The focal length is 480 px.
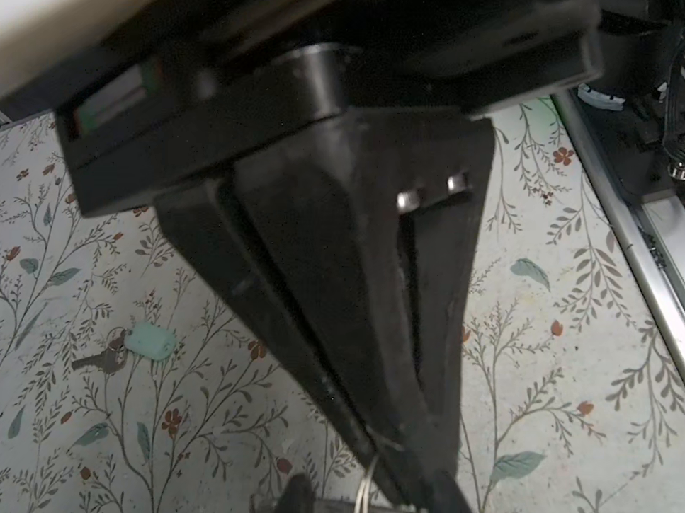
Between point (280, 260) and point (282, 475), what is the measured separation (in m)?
0.255

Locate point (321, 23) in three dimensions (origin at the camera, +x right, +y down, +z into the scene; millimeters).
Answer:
(-3, -32, 69)

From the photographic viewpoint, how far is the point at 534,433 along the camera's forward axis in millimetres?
262

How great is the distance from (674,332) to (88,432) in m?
0.394

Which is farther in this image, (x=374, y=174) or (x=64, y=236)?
(x=64, y=236)

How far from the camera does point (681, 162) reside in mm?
288

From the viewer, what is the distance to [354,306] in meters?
0.078

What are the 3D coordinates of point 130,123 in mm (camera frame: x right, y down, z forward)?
(-37, -22, 86)

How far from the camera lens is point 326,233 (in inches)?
2.83

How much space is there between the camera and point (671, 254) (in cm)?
27.9

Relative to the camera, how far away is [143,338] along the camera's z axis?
39.0cm

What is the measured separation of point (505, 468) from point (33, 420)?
1.153 feet

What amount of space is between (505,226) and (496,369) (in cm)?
9.5

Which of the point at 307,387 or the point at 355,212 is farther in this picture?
the point at 307,387

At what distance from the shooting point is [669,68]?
0.985 ft

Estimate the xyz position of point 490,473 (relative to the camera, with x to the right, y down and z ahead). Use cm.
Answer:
(8.0, 10.8, 26.0)

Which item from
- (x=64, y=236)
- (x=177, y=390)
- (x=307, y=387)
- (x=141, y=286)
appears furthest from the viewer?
(x=64, y=236)

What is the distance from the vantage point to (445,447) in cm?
10.6

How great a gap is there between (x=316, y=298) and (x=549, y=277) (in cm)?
25.7

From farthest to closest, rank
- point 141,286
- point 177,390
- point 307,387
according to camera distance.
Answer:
1. point 141,286
2. point 177,390
3. point 307,387

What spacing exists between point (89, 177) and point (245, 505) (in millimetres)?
254

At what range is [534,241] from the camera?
313 mm

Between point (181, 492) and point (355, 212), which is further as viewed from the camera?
point (181, 492)
